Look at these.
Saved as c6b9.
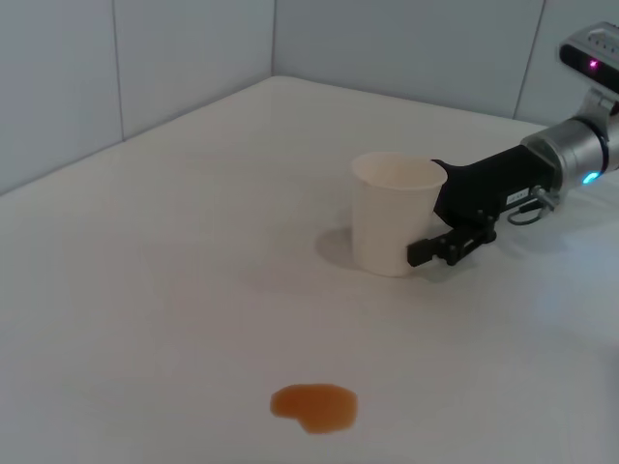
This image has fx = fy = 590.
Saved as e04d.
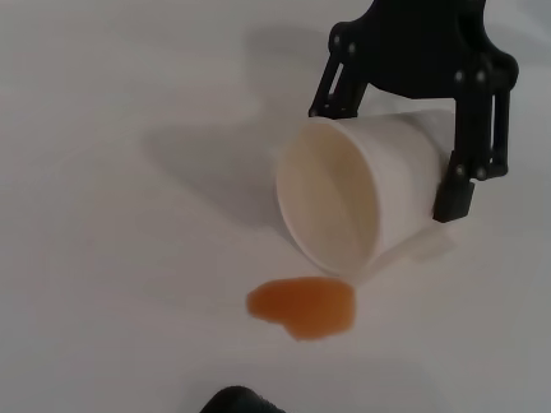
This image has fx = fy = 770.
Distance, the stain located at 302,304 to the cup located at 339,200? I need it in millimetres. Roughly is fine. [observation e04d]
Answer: 50mm
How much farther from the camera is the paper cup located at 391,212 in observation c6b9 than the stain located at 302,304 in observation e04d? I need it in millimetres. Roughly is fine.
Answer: 72mm
